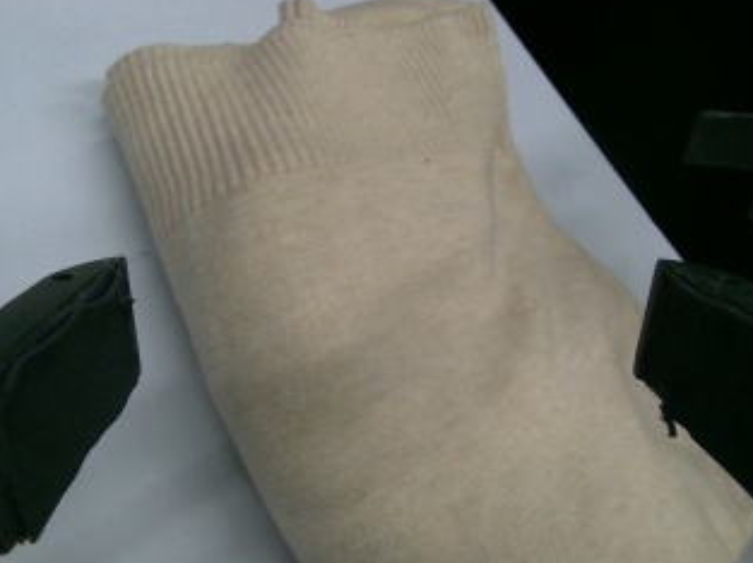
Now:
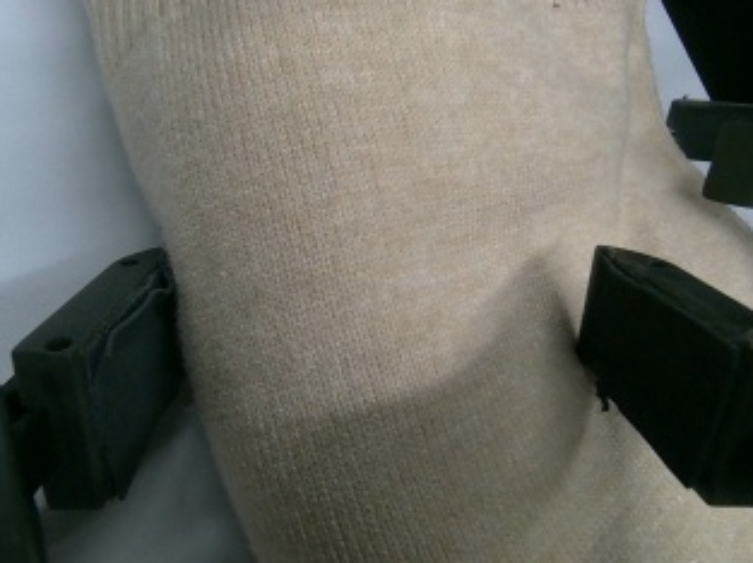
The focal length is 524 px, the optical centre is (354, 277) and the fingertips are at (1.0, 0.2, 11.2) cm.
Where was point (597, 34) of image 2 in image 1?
[460, 170]
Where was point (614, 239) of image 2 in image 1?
[491, 298]
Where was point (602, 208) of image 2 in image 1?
[473, 281]
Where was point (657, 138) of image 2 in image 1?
[539, 219]
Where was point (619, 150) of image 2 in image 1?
[485, 241]
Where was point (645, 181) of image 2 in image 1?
[523, 254]
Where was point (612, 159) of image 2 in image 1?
[476, 251]
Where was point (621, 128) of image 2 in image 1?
[485, 227]
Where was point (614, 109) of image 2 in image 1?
[477, 217]
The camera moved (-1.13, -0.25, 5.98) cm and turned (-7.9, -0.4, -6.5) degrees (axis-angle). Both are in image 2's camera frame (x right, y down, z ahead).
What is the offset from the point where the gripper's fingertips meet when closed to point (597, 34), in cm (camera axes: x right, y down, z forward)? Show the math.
Same point in image 1: (460, 170)
Lens distortion: small
With the camera's turn undone = (460, 170) rotated by (7.9, 0.4, 6.5) degrees = (484, 106)
Disparity in x = 484 - 597 = -113 px
Pixels from centre = 484 - 354 = 130 px
Depth = (focal length * move right - pixels from centre * move ahead) / disparity = (524 * (-1.13) - 130 * 5.98) / (-113) = (-592.12 - 777.4) / (-113) = -1369.52 / (-113) = 12.1 cm
Right of the camera = (x - centre x) * depth / focal length = (597 - 354) * 12.1 / 524 = 5.6 cm
Down from the camera = (y - centre y) * depth / focal length = (34 - 277) * 12.1 / 524 = -5.6 cm
From the fingertips = (right, down, depth) - fingertips = (5.6, -5.6, 12.1) - (1.0, 0.2, 11.2) = (4.6, -5.8, 0.9) cm
Between the fingers? no
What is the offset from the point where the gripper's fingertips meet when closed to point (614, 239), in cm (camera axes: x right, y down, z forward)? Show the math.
Same point in image 1: (491, 298)
Lens distortion: small
With the camera's turn undone = (491, 298) rotated by (7.9, 0.4, 6.5) degrees = (496, 241)
Disparity in x = 496 - 614 = -118 px
Pixels from centre = 496 - 354 = 142 px
Depth = (focal length * move right - pixels from centre * move ahead) / disparity = (524 * (-1.13) - 142 * 5.98) / (-118) = (-592.12 - 849.16) / (-118) = -1441.28 / (-118) = 12.2 cm
Right of the camera = (x - centre x) * depth / focal length = (614 - 354) * 12.2 / 524 = 6.1 cm
Down from the camera = (y - centre y) * depth / focal length = (239 - 277) * 12.2 / 524 = -0.9 cm
From the fingertips = (right, down, depth) - fingertips = (6.1, -0.9, 12.2) - (1.0, 0.2, 11.2) = (5.1, -1.1, 1.0) cm
Between the fingers? no
